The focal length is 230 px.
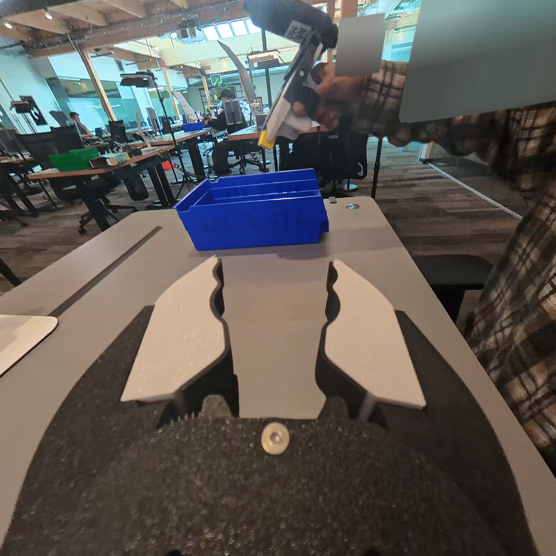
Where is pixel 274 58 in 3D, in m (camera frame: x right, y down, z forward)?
(-0.034, -2.035, 2.167)

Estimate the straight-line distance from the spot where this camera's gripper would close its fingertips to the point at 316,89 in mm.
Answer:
324

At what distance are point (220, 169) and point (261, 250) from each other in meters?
4.407

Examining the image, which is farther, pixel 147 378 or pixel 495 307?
pixel 495 307

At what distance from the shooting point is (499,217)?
2030 mm

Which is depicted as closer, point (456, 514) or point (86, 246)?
point (456, 514)

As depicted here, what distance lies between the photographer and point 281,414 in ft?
0.732

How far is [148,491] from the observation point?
42mm

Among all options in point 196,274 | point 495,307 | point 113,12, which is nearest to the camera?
point 196,274

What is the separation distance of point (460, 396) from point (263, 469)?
5.5 cm

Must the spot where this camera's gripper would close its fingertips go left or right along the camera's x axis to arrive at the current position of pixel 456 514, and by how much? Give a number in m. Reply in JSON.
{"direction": "right", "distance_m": 0.032}

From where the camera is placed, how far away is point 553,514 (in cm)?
15.5

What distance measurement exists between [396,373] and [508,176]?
44.1 centimetres

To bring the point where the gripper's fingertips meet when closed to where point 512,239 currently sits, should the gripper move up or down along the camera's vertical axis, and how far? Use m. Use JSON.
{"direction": "up", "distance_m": 0.038}

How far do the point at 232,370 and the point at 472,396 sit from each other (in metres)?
0.233

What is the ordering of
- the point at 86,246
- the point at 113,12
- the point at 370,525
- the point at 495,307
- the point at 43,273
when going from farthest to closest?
the point at 113,12, the point at 86,246, the point at 43,273, the point at 495,307, the point at 370,525

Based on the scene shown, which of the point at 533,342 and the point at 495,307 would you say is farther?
the point at 495,307

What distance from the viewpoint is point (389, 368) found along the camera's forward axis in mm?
69

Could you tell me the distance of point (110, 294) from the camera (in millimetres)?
409

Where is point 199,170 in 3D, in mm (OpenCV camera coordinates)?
(-1348, -1846, 4013)

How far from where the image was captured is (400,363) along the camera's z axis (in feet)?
0.231

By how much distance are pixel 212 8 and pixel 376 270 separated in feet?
24.522

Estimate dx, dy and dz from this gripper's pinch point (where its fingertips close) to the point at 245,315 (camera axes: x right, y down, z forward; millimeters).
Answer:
(-46, 64, 190)

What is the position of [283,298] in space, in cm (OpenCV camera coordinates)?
(0.9, 3.1, 35.6)

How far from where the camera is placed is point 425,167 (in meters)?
3.475

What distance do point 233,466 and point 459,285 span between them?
487 mm

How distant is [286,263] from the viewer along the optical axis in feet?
1.422
